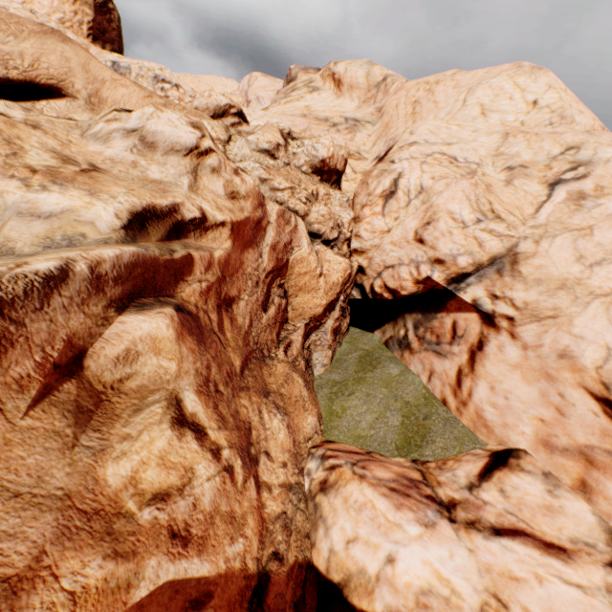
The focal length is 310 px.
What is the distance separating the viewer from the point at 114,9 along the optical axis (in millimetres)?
65000

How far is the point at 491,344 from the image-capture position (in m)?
10.6

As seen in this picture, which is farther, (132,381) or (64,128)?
(64,128)

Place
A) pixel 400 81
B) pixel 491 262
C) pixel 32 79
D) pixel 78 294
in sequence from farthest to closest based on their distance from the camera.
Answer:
pixel 400 81
pixel 32 79
pixel 491 262
pixel 78 294

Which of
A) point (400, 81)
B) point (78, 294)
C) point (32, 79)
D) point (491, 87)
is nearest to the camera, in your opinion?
point (78, 294)

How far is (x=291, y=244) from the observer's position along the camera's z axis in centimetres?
1068

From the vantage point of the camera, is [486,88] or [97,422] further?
[486,88]

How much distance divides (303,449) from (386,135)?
19.6m

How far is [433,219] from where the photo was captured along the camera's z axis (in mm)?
12359

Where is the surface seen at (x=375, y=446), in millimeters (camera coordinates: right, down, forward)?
(2552, 5158, 11266)

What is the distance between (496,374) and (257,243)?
29.7 ft

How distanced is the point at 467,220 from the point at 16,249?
1281 cm

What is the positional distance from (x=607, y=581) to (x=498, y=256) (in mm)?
8826

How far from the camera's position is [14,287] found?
3146mm

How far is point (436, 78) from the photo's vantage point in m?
21.8

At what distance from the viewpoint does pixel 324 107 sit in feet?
93.9

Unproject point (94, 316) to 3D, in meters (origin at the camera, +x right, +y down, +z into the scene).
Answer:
(-2.80, 0.15, 4.04)

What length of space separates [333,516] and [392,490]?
1835 mm

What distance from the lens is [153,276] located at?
5.07m

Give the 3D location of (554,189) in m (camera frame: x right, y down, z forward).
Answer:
(9.01, -4.22, 11.11)

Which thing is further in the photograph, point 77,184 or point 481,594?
point 481,594

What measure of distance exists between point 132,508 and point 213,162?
22.6 feet

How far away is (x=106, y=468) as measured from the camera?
365cm
